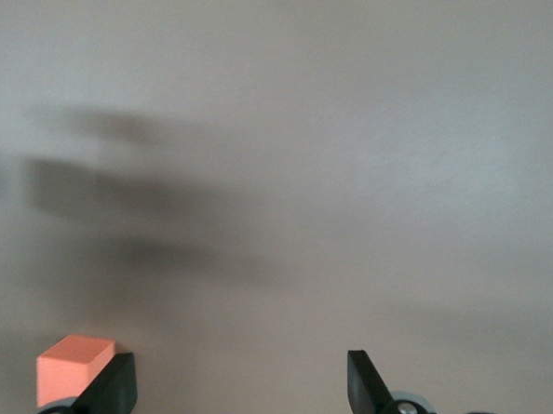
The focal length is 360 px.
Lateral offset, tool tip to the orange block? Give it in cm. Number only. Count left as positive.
20.2
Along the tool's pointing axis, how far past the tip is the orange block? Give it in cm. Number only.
21.5
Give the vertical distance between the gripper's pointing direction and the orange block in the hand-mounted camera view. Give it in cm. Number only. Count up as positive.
-11.9
